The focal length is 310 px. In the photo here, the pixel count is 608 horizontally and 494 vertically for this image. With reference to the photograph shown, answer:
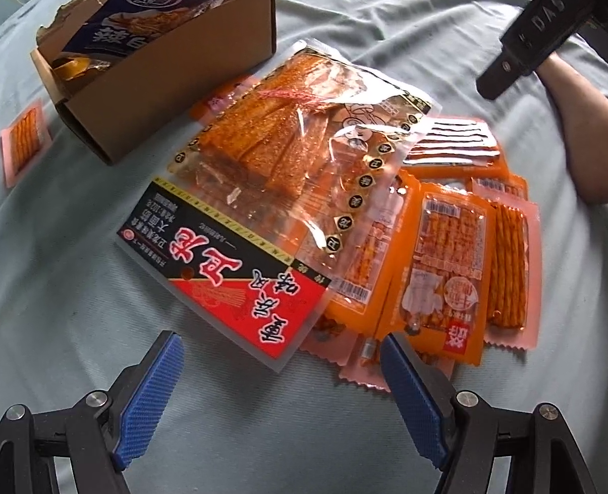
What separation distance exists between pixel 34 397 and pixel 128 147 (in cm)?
20.4

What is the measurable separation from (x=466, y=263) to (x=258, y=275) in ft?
0.420

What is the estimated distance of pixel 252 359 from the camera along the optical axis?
161mm

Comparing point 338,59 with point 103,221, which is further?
point 338,59

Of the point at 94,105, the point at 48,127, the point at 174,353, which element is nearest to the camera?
the point at 174,353

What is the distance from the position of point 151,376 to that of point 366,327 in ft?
0.381

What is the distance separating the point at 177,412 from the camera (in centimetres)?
14.9

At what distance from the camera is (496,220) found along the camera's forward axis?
0.192m

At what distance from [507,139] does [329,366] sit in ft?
0.780

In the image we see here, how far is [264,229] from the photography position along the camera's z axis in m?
0.172

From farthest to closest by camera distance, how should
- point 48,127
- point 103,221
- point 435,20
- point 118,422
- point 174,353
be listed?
1. point 435,20
2. point 48,127
3. point 103,221
4. point 174,353
5. point 118,422

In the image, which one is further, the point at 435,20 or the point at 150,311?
the point at 435,20

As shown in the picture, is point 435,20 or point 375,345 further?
point 435,20

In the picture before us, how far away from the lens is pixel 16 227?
17.8 cm

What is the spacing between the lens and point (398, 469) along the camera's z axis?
14.2cm

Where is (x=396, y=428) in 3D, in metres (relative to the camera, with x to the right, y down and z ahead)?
(0.055, 0.103, 0.151)

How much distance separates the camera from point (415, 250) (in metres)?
0.180

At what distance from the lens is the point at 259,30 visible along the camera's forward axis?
201 mm

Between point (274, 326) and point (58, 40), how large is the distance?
298 millimetres

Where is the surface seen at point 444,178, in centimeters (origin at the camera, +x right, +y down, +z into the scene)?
(10.2, -4.9, 20.5)

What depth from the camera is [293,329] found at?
151 mm

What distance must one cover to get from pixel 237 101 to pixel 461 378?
24.4 cm

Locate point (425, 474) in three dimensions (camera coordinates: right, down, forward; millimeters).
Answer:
(76, 136, 140)
